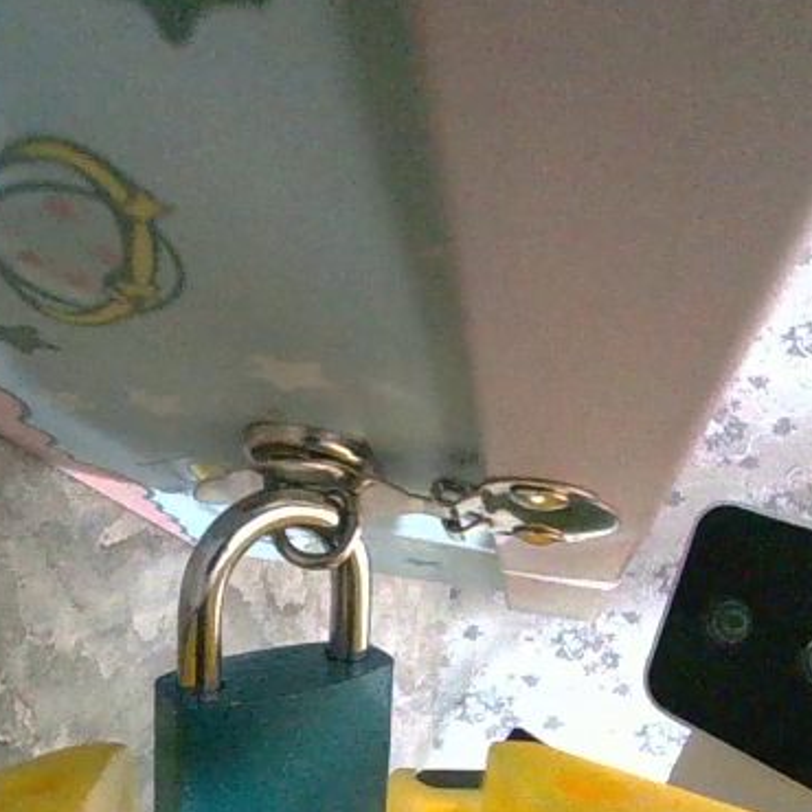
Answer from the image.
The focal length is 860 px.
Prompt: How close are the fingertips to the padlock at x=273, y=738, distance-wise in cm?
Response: 0.7 centimetres

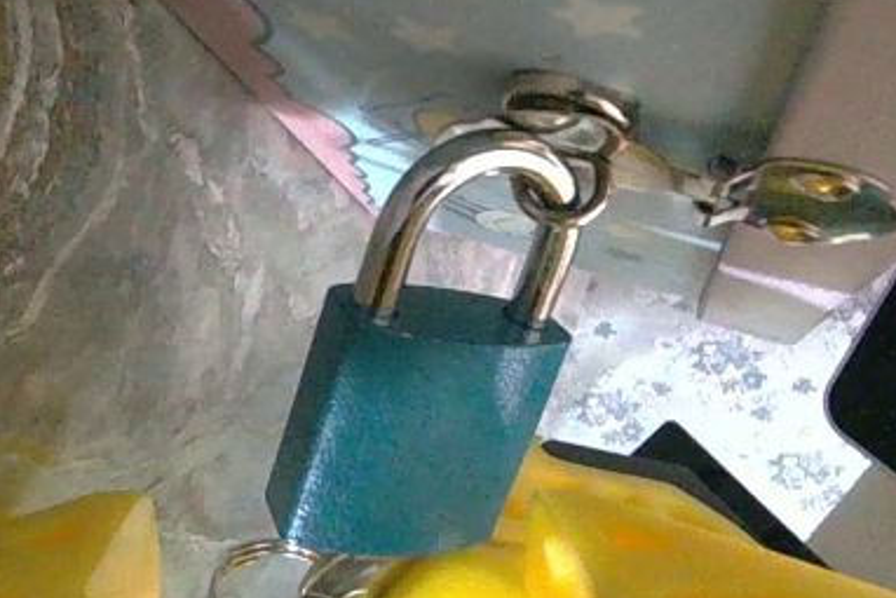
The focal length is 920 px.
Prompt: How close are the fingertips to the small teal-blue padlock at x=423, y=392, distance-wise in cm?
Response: 2.0 centimetres

